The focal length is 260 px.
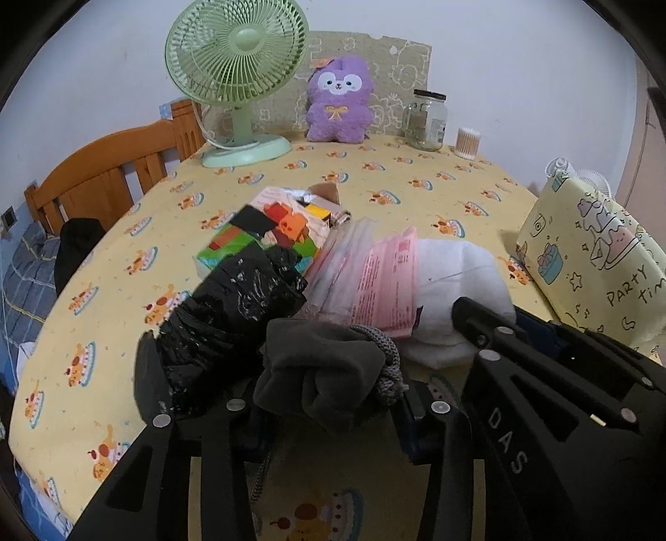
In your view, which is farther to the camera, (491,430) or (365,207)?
(365,207)

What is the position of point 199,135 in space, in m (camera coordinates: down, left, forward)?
(-0.388, 0.342, 0.487)

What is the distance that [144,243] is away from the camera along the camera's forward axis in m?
0.211

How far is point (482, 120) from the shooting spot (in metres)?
0.508

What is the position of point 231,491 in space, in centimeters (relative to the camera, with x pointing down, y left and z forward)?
(4.6, 2.4, 4.1)

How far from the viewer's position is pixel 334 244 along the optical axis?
17.2cm

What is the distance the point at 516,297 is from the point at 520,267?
1.96 inches

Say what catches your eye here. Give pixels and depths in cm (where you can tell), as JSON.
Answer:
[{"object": "glass jar", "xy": [425, 121]}, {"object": "cotton swab tub", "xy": [468, 144], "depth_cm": 46.0}, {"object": "dark grey drawstring pouch", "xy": [321, 375], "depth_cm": 6.9}, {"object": "colourful pack", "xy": [269, 236], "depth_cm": 14.2}, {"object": "white folded cloth", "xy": [462, 271], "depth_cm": 13.0}, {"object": "wooden chair", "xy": [108, 175]}]

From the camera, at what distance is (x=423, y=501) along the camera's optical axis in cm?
8.0

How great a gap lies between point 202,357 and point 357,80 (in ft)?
1.858

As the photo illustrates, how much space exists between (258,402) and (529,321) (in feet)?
0.409

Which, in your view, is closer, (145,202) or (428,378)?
(428,378)

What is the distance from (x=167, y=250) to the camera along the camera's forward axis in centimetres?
20.2

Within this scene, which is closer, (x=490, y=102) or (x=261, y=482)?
(x=261, y=482)

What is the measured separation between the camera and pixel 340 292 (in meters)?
0.139

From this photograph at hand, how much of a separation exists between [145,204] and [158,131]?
374 millimetres

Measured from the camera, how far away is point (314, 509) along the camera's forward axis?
3.12 inches

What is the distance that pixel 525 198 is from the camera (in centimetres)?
34.2
